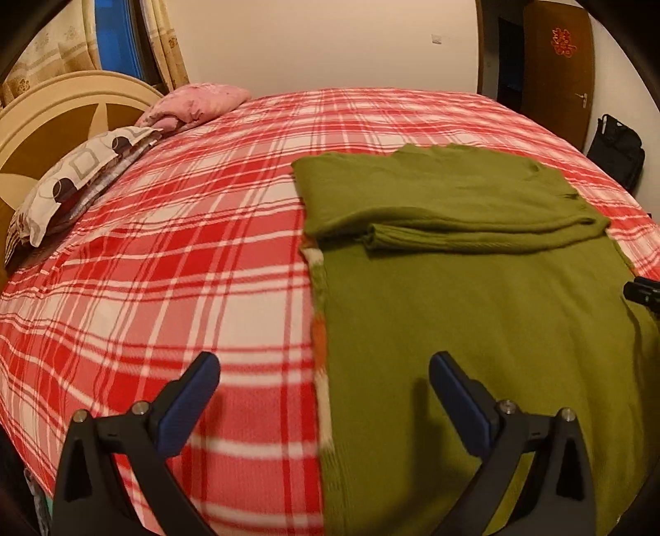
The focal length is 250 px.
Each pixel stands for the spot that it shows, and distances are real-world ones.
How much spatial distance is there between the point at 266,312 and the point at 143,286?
0.136 m

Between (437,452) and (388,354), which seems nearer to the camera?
(437,452)

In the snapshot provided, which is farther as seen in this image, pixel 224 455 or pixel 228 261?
pixel 228 261

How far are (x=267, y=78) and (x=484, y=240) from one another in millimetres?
1994

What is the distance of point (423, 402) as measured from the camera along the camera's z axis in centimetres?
11.0

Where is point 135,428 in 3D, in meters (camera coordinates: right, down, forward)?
(-0.059, 0.047, 0.053)

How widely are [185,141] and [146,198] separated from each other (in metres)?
0.338

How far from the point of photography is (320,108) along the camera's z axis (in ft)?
1.956

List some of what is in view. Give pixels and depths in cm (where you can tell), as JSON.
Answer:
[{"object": "black bag", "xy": [614, 148]}, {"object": "patterned pillow", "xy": [78, 177]}, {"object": "olive green knitted sweater", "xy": [474, 313], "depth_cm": 14.0}, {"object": "pink pillow", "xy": [198, 103], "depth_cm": 72.4}, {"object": "cream headboard", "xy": [62, 107]}, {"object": "red plaid bed", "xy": [164, 263], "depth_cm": 21.4}]

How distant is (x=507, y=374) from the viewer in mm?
109

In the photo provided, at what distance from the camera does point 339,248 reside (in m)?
0.186

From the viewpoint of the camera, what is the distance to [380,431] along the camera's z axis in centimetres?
10.4

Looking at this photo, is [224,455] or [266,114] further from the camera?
[266,114]

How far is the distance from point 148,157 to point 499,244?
0.819 meters

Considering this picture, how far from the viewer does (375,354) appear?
13.0cm

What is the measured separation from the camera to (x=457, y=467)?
0.085m

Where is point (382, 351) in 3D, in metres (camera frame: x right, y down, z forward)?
(0.033, 0.038, 0.131)

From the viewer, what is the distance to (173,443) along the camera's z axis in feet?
0.205
